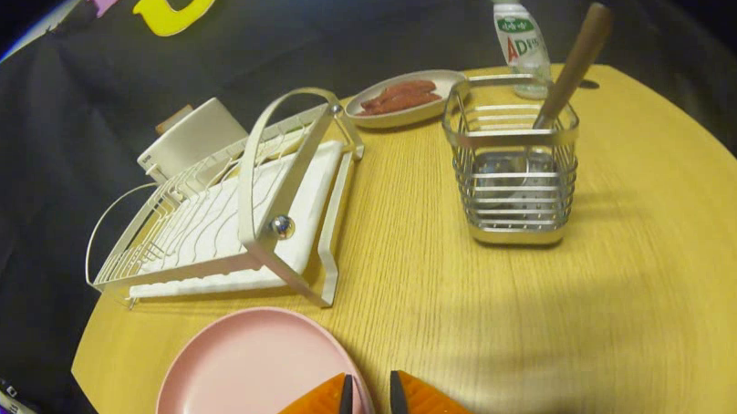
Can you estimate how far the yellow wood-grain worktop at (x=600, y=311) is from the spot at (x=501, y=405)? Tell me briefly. About 3.3 inches, straight-line.
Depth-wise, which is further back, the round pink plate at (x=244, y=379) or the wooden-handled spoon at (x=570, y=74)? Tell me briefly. My answer is the round pink plate.
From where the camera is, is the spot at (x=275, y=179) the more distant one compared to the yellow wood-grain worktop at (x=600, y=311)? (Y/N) Y
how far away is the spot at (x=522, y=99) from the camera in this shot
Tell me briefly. That's 14.5 inches.
